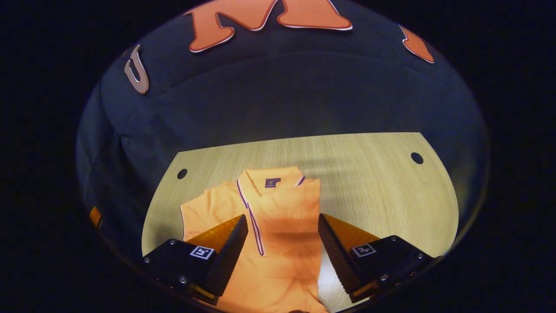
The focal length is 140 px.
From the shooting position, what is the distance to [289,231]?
25.2cm

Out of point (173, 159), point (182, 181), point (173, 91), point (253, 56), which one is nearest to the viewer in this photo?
point (253, 56)

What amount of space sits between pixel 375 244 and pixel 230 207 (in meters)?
0.324

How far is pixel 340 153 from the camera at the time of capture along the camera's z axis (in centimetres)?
38.1

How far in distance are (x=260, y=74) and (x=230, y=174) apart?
1.073 feet

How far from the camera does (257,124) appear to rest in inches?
16.43

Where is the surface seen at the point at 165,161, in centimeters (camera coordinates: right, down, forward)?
(-58.3, 1.1, 54.3)

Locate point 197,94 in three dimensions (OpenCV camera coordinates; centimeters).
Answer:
(-22.8, -20.7, 30.3)

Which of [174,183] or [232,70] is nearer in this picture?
[232,70]

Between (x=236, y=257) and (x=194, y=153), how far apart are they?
55.9cm

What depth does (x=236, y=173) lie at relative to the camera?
402 millimetres

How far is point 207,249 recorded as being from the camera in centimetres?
6.6

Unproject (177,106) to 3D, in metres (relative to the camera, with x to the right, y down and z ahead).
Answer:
(-0.329, -0.197, 0.334)

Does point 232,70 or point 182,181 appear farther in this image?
point 182,181

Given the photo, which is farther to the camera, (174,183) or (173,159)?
(173,159)

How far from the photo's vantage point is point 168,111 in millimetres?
341

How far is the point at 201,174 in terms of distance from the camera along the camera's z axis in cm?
42.9

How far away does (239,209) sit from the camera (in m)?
0.310

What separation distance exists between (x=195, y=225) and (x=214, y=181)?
0.168 metres

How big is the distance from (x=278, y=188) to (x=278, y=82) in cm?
29.2

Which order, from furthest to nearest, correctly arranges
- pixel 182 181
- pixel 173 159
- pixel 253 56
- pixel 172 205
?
pixel 173 159
pixel 182 181
pixel 172 205
pixel 253 56

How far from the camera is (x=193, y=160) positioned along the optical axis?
491mm

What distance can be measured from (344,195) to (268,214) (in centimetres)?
18.1
